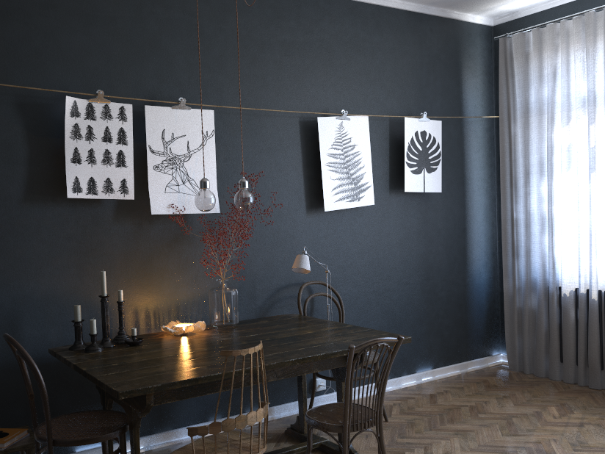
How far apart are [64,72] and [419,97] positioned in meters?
2.78

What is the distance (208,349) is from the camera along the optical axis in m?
3.31

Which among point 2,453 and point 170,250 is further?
point 170,250

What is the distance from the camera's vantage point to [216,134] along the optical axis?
4.20m

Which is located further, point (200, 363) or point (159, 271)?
point (159, 271)

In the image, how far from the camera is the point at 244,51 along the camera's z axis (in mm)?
4314

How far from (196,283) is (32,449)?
1377 millimetres

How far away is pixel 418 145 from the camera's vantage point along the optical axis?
16.7 ft

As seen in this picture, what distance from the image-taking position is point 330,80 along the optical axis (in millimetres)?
4723

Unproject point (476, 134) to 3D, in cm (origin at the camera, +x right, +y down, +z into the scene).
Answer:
(149, -79, 563)

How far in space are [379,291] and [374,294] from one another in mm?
58

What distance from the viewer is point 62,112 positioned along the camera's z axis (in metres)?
3.64

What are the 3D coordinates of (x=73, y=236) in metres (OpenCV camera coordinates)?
(-1.31, 0.05, 3.67)

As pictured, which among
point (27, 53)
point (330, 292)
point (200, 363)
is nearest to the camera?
point (200, 363)

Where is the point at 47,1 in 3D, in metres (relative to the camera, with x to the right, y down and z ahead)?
(-1.42, -1.25, 3.59)

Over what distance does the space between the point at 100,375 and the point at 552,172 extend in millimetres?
3821

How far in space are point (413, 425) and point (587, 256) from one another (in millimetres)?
1933

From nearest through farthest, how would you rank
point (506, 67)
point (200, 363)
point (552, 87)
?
point (200, 363), point (552, 87), point (506, 67)

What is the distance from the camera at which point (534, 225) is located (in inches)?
209

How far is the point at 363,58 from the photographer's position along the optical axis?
4906mm

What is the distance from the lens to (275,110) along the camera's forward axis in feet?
14.2

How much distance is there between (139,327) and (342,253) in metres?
1.62

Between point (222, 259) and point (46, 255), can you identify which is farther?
point (222, 259)
